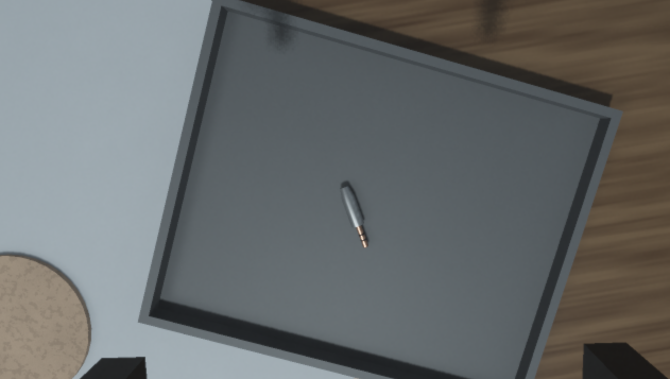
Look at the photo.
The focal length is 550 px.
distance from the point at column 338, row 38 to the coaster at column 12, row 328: 260 mm
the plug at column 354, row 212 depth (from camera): 320 mm
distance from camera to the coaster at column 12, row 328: 345 mm
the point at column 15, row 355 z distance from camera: 346 mm
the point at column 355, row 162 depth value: 325 mm
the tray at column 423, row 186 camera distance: 324 mm
